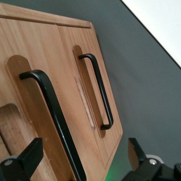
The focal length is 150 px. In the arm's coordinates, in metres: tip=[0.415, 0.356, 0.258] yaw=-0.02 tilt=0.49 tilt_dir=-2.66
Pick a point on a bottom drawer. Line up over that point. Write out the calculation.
Bottom drawer: at (87, 75)
Spot straight below the gripper: (132, 77)
Gap right in the image ≈ -0.071 m
Gap up in the image ≈ 0.029 m
Image right, in the arm's axes = (cos(yaw), sin(yaw)) = (cos(-0.02), sin(-0.02)) = (1.000, -0.020)
Image up, in the arm's axes = (-sin(yaw), cos(yaw)) = (0.020, 1.000)
Move = gap right × image right + gap up × image up = -0.071 × (1.000, -0.020) + 0.029 × (0.020, 1.000) = (-0.070, 0.030) m
New position = tip + move = (0.415, 0.356) + (-0.070, 0.030) = (0.345, 0.386) m
Length of the move = √((-0.070)² + 0.030²) = 0.076 m
Lined up before moving (within 0.02 m)? 0.076 ≥ 0.02, so no
